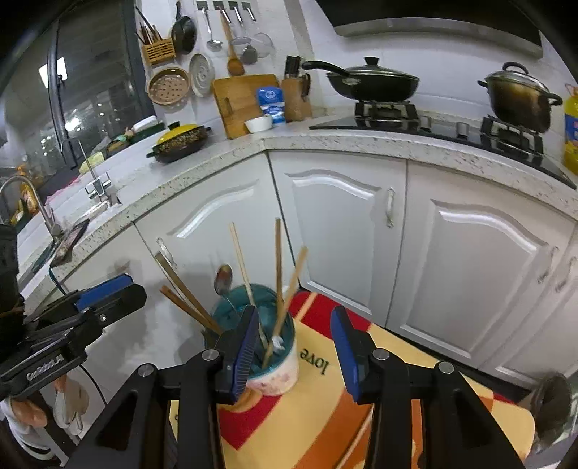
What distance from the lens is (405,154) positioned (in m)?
0.376

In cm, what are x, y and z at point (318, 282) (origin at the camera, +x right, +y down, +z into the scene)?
(11.9, 11.6, 96.8)

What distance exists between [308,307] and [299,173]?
0.417m

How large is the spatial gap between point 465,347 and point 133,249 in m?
1.059

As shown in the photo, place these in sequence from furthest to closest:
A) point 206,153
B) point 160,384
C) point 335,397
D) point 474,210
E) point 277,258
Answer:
1. point 206,153
2. point 474,210
3. point 335,397
4. point 277,258
5. point 160,384

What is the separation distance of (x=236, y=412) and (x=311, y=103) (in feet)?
3.856

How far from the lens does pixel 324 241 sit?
0.769 meters

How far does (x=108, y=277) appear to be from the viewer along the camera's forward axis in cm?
42.6

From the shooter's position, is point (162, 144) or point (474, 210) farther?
point (162, 144)

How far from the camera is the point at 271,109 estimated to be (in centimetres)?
79.7

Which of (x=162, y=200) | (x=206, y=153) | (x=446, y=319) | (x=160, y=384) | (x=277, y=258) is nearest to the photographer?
(x=160, y=384)

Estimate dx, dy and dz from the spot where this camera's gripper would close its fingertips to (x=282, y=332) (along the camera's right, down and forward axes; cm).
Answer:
(-1.2, 6.0, 14.0)

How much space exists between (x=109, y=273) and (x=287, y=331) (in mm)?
487

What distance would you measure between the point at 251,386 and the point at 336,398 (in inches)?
5.09

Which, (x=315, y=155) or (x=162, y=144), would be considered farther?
(x=162, y=144)

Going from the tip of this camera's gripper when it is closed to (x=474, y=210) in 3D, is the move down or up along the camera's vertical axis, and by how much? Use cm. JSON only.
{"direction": "up", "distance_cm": 13.5}

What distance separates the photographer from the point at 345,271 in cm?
78.6

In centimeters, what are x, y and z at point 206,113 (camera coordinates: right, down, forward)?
(-40.0, -67.3, 83.8)

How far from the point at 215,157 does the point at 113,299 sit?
1.710 ft

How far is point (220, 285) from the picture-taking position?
0.274m

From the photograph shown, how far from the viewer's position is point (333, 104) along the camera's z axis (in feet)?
3.063

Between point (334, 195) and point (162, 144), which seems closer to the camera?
point (334, 195)

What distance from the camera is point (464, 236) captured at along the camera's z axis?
1.292 ft

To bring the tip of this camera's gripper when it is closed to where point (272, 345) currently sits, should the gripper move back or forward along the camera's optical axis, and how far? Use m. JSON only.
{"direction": "forward", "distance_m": 0.111}

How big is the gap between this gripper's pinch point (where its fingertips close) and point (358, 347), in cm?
5.3

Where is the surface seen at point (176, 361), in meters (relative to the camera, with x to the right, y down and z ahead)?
(-0.415, 0.383, 0.667)

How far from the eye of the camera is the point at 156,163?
856 mm
